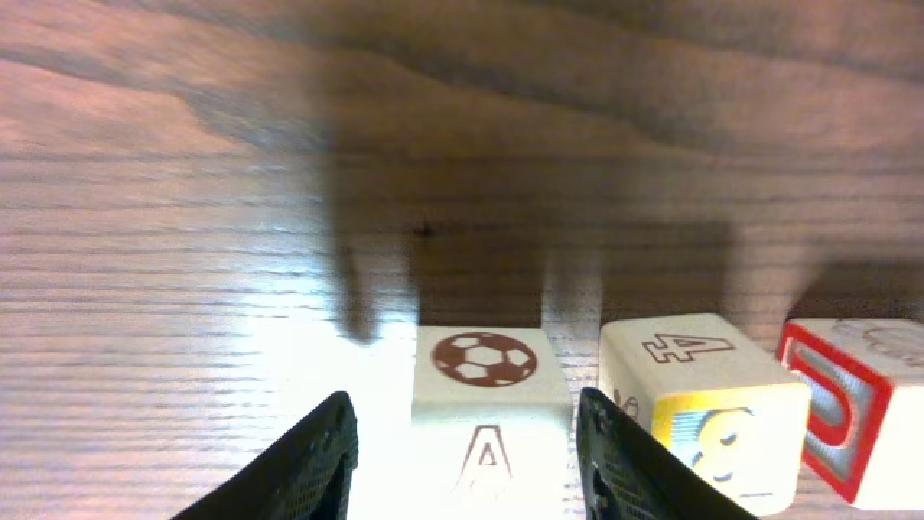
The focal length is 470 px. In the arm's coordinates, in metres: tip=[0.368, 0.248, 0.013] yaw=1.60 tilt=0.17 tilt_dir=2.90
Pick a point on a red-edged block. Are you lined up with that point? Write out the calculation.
Red-edged block: at (855, 358)
Where the gripper would land: (456, 430)
Gap right in the picture: about 0.081 m
Gap up in the picture: about 0.015 m
Picture right, in the arm's axes = (cos(yaw), sin(yaw)) = (cos(1.60), sin(1.60)) = (-0.029, 1.000)
Picture up, in the arm's axes = (-sin(yaw), cos(yaw)) = (-1.000, -0.029)
Move = gap right * picture right + gap up * picture up = 0.081 * (-0.029, 1.000) + 0.015 * (-1.000, -0.029) = (-0.017, 0.081) m
Target = tip + move = (0.368, 0.248) + (-0.017, 0.081) = (0.351, 0.329) m
Length of the move = sqrt((-0.017)^2 + 0.081^2) = 0.083 m
Lined up (within 0.02 m)? 0.083 >= 0.02, so no
